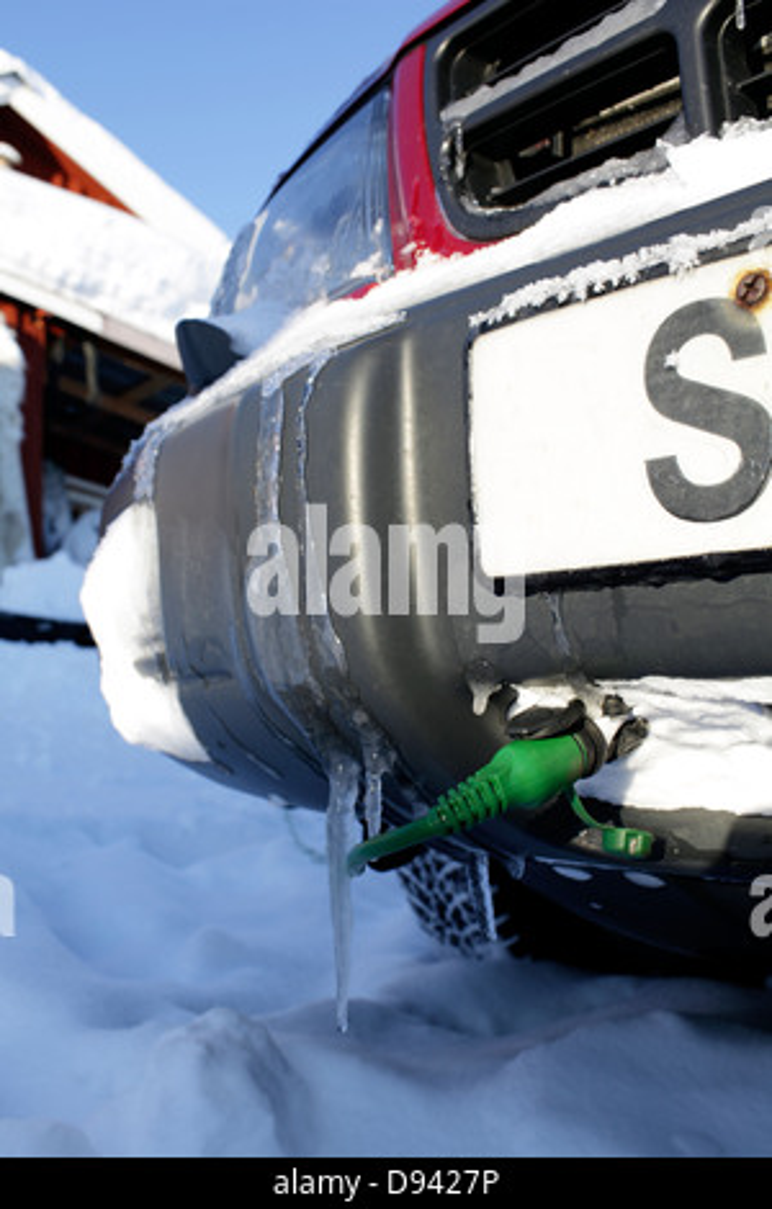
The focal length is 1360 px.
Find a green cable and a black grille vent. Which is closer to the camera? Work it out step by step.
Green cable: at (505, 793), depth ≈ 61.3 cm
Black grille vent: at (564, 127), depth ≈ 71.3 cm
Depths: 61.3 < 71.3
Closer: green cable
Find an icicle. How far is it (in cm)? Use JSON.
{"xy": [340, 870], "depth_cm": 73.6}
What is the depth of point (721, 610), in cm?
57.2
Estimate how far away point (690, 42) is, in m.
0.634
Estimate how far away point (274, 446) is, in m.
0.692
